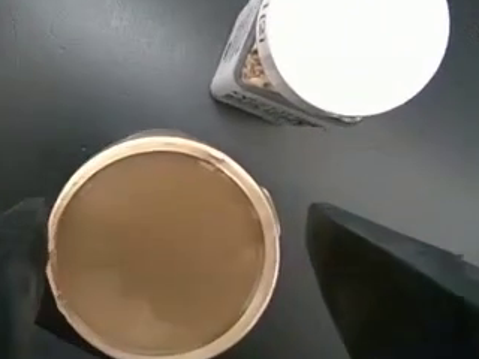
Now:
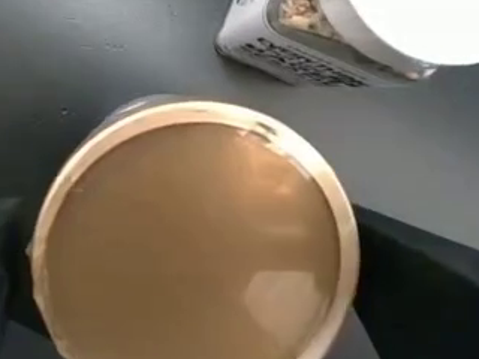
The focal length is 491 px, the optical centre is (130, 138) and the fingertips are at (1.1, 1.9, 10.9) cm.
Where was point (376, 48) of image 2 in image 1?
[303, 104]
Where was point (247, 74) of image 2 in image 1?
[236, 114]
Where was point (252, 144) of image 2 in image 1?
[204, 169]
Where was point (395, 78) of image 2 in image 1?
[337, 122]
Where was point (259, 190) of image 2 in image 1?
[207, 203]
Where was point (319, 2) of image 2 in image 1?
[264, 69]
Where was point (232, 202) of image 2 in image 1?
[189, 212]
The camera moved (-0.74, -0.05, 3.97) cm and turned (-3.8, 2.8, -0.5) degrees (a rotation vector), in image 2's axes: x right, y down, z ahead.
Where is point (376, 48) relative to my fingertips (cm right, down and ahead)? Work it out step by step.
Match in image 1: (303, 104)
Lens distortion: small
Corrected for the turn = (303, 104) rotated by (3.8, -2.8, 0.5) degrees = (278, 73)
Shift in x = 278 - 376 = -98 px
Pixels from centre = 278 - 130 = 148 px
Depth = (focal length * move right - pixels from centre * move ahead) / shift = (491 * (-0.74) - 148 * 3.97) / (-98) = (-363.34 - 587.56) / (-98) = -950.9 / (-98) = 9.7 cm
Right of the camera = (x - centre x) * depth / focal length = (376 - 130) * 9.7 / 491 = 4.9 cm
Down from the camera = (y - centre y) * depth / focal length = (48 - 138) * 9.7 / 491 = -1.8 cm
From the fingertips = (right, down, depth) - fingertips = (4.9, -1.8, 9.7) - (1.1, 1.9, 10.9) = (3.8, -3.7, -1.2) cm
If I closed now, would that point be between the fingertips? no
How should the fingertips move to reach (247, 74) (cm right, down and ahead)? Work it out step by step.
Match in image 1: (236, 114)
Lens distortion: small
Corrected for the turn = (236, 114) rotated by (3.8, -2.8, 0.5) degrees = (212, 82)
Shift in x = 212 - 247 = -35 px
Pixels from centre = 212 - 130 = 82 px
Depth = (focal length * move right - pixels from centre * move ahead) / shift = (491 * (-0.74) - 82 * 3.97) / (-35) = (-363.34 - 325.54) / (-35) = -688.88 / (-35) = 19.7 cm
Right of the camera = (x - centre x) * depth / focal length = (247 - 130) * 19.7 / 491 = 4.7 cm
Down from the camera = (y - centre y) * depth / focal length = (74 - 138) * 19.7 / 491 = -2.6 cm
From the fingertips = (right, down, depth) - fingertips = (4.7, -2.6, 19.7) - (1.1, 1.9, 10.9) = (3.6, -4.5, 8.8) cm
If I closed now, would that point be between the fingertips? no
